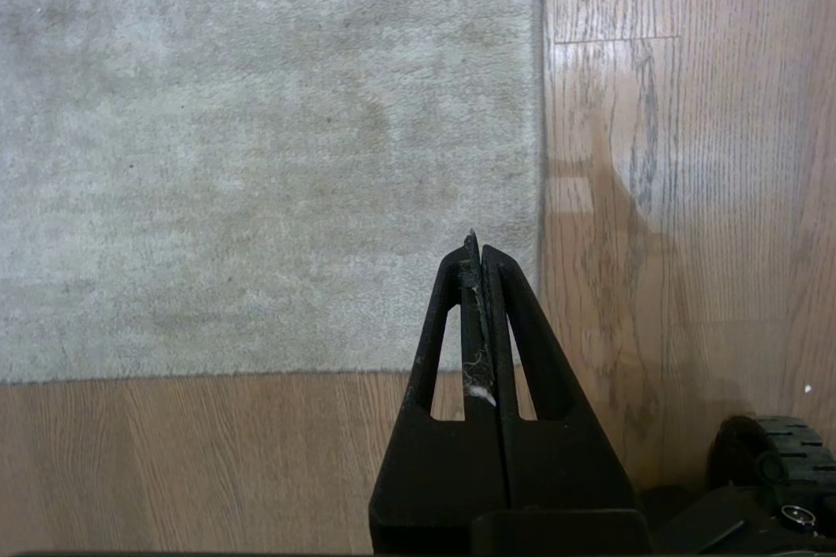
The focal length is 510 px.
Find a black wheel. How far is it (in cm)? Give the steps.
Pixel: (768, 450)
Opposite edges: (709, 452), (828, 451)
Size in the image = sqrt((828 - 709)^2 + (452 - 451)^2) = 119 px
Physical size: about 12.5 cm
Depth = focal length * physical size / size in the image = 510 * 12.5 / 119 = 53.6 cm
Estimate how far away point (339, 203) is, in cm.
54.4
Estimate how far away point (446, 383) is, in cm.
56.9
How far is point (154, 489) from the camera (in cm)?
63.5
